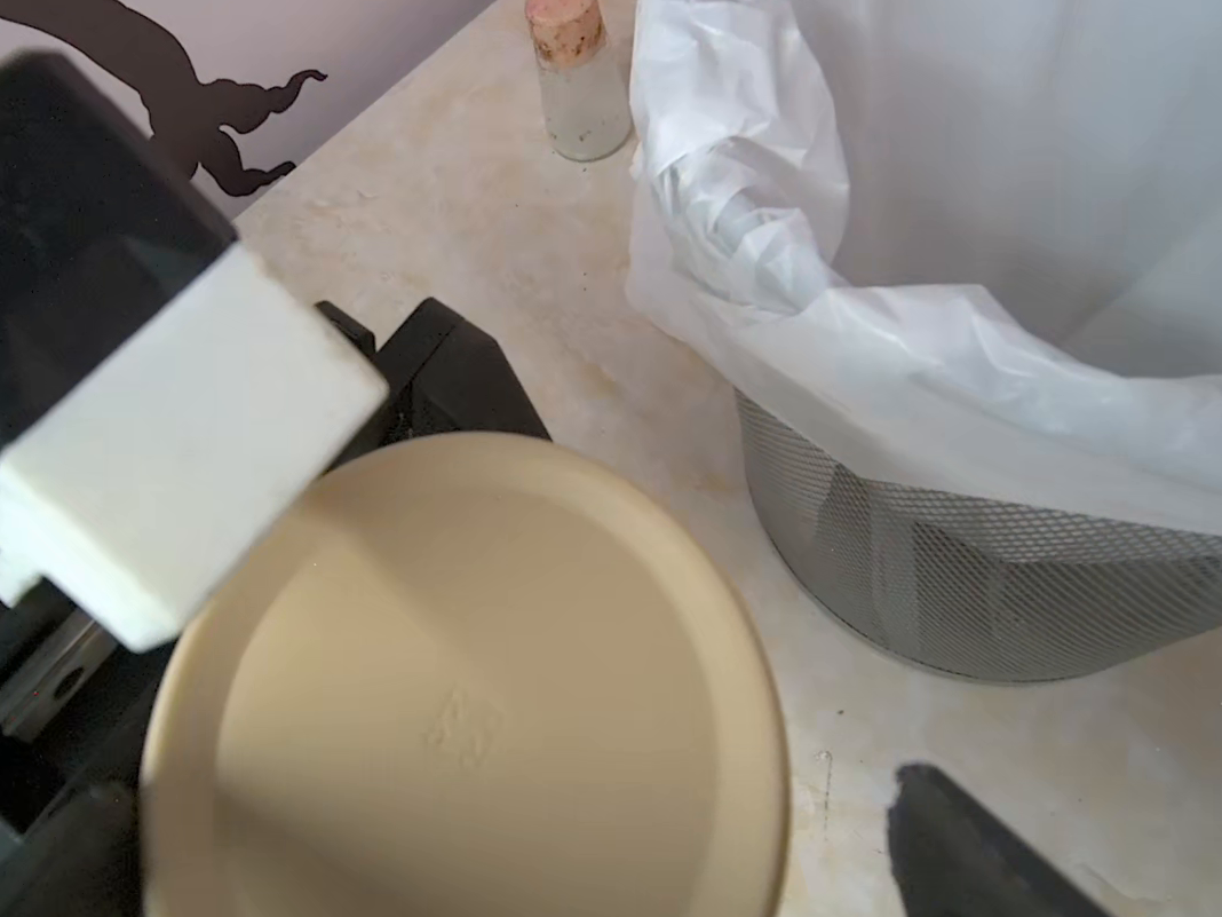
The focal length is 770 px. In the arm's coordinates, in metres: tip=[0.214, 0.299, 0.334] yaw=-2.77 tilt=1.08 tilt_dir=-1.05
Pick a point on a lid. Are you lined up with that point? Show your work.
Lid: at (466, 767)
Going straight down, the gripper lands at: (520, 821)
Error right in the image ≈ -0.005 m
Error up in the image ≈ 0.004 m
Image right, in the arm's axes = (cos(yaw), sin(yaw)) = (cos(-2.77), sin(-2.77)) = (-0.932, -0.363)
Image up, in the arm's axes = (-sin(yaw), cos(yaw)) = (0.363, -0.932)
Move = error right × image right + error up × image up = -0.005 × (-0.932, -0.363) + 0.004 × (0.363, -0.932) = (0.006, -0.002) m
New position = tip + move = (0.214, 0.299) + (0.006, -0.002) = (0.220, 0.297) m
Length of the move = √(0.006² + (-0.002)²) = 0.006 m
Lined up (within 0.02 m)? 0.006 < 0.02, so yes
